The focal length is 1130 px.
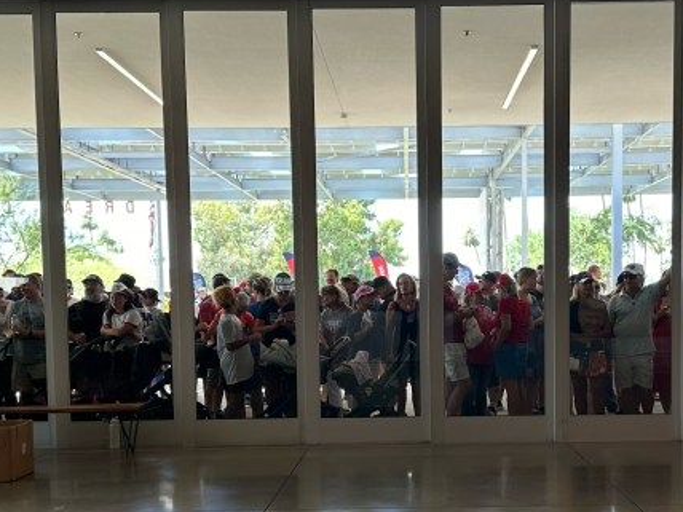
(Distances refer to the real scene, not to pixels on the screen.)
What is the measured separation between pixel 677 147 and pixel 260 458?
14.9ft

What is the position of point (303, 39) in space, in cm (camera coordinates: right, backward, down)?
(-32, -1027, -190)

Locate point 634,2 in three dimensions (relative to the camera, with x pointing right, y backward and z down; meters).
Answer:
(2.59, -10.05, -2.23)

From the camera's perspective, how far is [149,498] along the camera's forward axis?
7.62 m

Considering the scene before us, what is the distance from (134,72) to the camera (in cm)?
1051

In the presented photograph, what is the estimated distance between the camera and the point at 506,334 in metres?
9.98

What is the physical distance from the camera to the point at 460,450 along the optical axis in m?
9.54

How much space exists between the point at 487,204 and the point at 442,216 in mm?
407

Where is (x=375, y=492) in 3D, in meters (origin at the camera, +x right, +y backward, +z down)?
(0.23, -7.61, 1.62)

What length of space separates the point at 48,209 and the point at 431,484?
454 centimetres

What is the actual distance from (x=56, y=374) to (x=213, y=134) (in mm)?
2565

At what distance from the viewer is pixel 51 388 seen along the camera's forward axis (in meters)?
10.3

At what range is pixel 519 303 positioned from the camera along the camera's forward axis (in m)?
9.96

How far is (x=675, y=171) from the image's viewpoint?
32.5 ft

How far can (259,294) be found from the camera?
10.2 metres

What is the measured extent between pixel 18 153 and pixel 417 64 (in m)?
3.64

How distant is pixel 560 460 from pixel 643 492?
1483 millimetres

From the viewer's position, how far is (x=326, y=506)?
23.4 feet
